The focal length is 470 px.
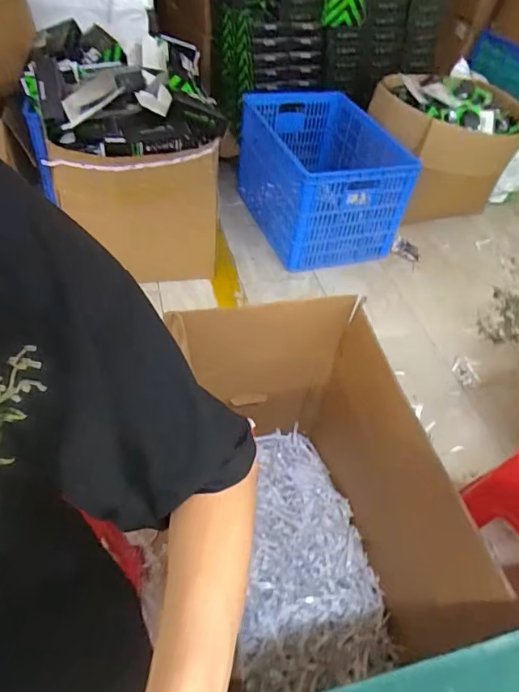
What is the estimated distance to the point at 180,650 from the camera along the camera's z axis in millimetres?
254

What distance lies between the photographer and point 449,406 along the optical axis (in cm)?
152.1

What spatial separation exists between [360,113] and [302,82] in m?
0.274

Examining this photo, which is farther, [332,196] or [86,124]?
[332,196]

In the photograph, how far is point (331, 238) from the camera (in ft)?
5.721

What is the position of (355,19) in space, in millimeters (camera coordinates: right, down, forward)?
(368, -1254, 1822)

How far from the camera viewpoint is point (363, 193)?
1582mm

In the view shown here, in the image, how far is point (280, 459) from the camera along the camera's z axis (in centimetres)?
111.5

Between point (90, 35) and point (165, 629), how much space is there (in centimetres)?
188.5

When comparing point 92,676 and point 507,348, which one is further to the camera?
point 507,348

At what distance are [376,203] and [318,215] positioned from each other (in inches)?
7.99

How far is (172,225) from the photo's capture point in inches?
59.57

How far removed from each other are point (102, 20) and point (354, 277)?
4.271ft

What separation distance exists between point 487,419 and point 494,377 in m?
0.143

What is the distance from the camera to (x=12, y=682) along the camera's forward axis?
471 millimetres

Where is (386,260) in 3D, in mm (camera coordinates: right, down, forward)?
(500, -335, 1862)

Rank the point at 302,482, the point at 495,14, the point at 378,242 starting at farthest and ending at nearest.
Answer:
the point at 495,14 > the point at 378,242 > the point at 302,482

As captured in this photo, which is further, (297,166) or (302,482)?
(297,166)

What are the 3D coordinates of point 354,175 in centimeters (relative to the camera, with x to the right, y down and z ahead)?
(31.0, -55.8, 154.6)

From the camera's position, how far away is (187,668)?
24.8 cm

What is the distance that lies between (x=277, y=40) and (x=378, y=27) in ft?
1.343

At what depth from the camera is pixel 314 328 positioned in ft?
2.724

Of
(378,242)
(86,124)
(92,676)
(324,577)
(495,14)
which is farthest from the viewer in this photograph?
(495,14)
